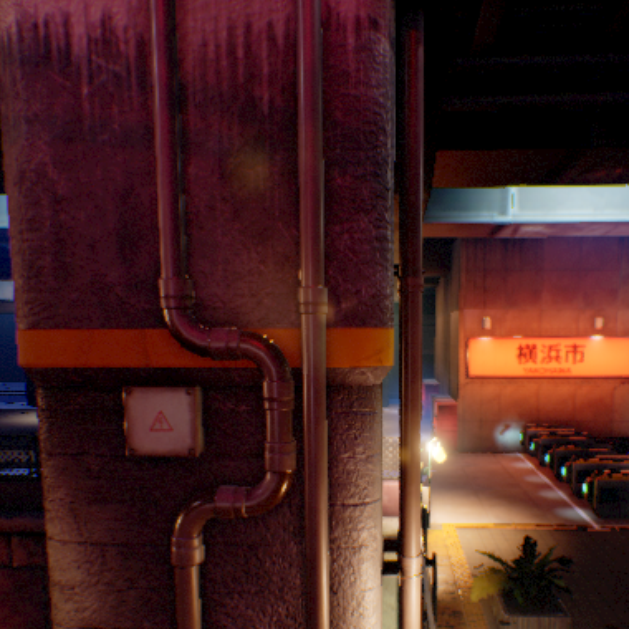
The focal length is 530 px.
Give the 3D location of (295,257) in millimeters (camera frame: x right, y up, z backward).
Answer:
(-134, 435, -4444)

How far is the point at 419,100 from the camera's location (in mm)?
4863

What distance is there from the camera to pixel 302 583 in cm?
439

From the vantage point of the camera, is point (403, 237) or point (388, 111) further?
point (403, 237)

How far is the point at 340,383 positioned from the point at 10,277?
27.8m

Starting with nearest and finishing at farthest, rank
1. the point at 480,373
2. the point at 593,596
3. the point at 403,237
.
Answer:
the point at 403,237 < the point at 593,596 < the point at 480,373

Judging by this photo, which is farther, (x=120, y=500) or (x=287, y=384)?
(x=120, y=500)

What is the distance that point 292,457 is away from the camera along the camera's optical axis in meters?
4.16

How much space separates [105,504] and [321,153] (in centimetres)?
346

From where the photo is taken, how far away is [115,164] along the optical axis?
4685 mm

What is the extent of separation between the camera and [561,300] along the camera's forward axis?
20453mm

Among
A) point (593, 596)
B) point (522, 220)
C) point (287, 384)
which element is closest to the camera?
point (287, 384)

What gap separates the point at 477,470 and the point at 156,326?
52.2 feet

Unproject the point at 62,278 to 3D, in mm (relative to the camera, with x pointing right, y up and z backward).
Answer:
(-2056, 252, -4722)

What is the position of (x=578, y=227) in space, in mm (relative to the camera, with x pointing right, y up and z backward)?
(7026, 2266, -13869)

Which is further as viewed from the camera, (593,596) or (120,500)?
(593,596)

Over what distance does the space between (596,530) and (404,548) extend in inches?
389

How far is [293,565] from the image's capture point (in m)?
4.41

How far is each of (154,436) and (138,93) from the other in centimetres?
273

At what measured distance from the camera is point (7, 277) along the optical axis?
2793cm

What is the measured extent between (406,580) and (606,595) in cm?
663

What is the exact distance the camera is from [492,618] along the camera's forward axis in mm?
8150

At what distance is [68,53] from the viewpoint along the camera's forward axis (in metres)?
4.77
